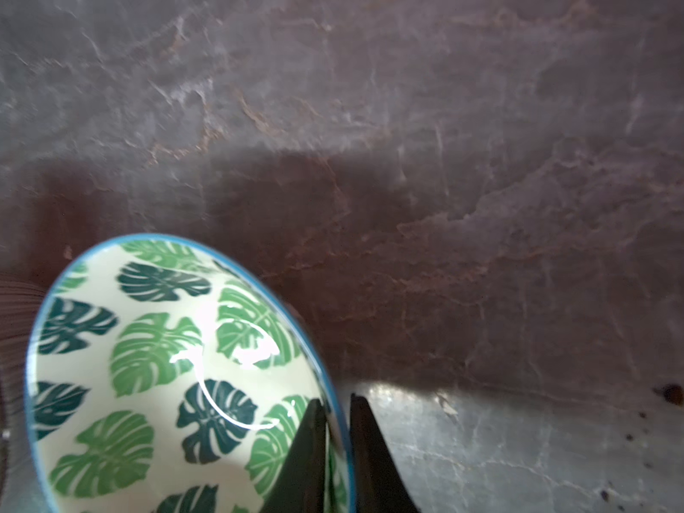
Which of the spot at 14,180 and the spot at 276,433 is at the front, depth-wise?
A) the spot at 14,180
B) the spot at 276,433
B
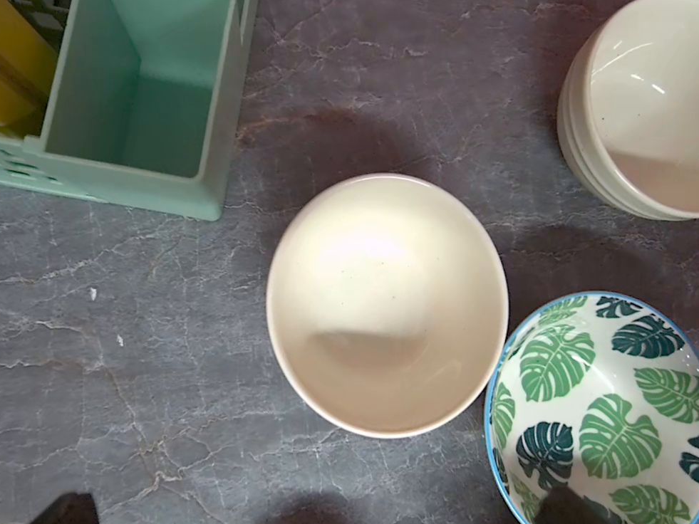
Which of the spot at 48,4 and the spot at 78,288 is at the front, depth-wise?
A) the spot at 78,288
B) the spot at 48,4
B
